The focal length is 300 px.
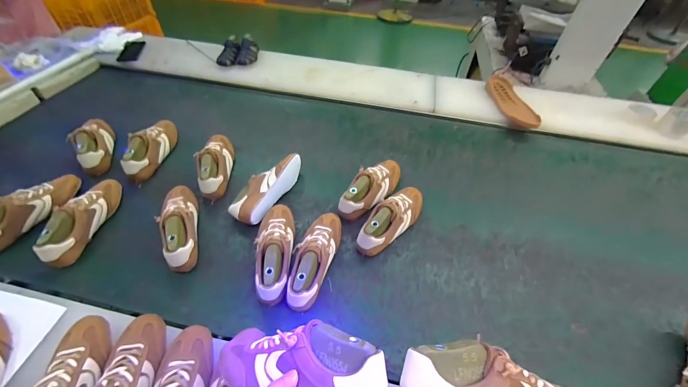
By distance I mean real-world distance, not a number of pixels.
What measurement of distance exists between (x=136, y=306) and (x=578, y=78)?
1563 millimetres

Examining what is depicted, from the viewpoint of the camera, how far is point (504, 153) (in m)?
1.004

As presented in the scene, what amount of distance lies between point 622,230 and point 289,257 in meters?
0.849

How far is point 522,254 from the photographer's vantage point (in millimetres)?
736

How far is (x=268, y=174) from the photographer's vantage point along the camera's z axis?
2.532ft

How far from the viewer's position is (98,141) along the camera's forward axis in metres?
0.850

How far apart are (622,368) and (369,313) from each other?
479 millimetres

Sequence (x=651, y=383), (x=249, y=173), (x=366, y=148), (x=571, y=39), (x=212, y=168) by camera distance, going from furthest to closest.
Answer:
1. (x=571, y=39)
2. (x=366, y=148)
3. (x=249, y=173)
4. (x=212, y=168)
5. (x=651, y=383)

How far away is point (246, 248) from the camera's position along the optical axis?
709 mm

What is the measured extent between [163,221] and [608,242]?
1060mm

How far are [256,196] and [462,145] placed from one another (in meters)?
0.673

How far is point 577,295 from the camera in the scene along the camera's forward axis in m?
0.673

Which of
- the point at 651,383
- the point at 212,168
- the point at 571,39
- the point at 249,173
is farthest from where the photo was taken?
the point at 571,39

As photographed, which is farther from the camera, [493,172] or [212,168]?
[493,172]

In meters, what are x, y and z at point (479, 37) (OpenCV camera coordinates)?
(0.790, -0.911, 1.773)

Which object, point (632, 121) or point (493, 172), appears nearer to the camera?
point (493, 172)

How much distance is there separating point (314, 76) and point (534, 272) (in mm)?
987

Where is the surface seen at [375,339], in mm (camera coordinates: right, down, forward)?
(61, 284, 590)

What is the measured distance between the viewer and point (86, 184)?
842 millimetres

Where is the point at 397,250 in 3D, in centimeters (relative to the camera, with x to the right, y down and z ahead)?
(12.8, 13.6, 72.7)

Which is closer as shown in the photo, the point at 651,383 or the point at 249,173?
the point at 651,383

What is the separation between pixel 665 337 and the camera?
2.056ft

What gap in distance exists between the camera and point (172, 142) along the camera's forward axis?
92.6 cm
